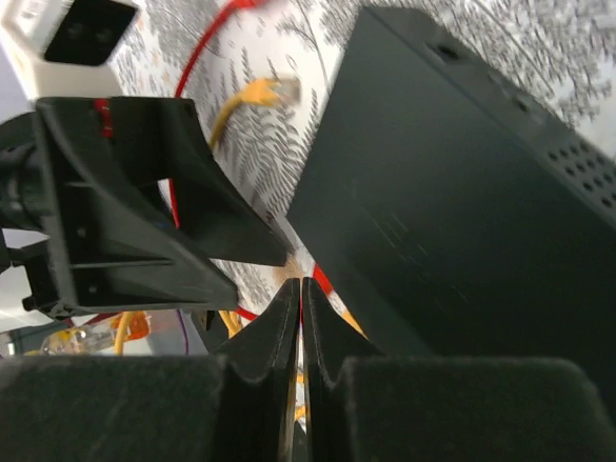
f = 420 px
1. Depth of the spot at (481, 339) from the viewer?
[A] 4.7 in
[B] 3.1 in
A
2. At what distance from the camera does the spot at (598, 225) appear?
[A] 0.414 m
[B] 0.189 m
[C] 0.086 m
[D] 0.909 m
C
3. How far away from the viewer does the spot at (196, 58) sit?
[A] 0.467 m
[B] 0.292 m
B
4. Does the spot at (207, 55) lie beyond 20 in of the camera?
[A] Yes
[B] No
B
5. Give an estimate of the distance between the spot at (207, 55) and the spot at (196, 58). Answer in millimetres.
16 mm
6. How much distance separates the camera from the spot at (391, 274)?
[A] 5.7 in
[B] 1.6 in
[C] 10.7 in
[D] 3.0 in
A
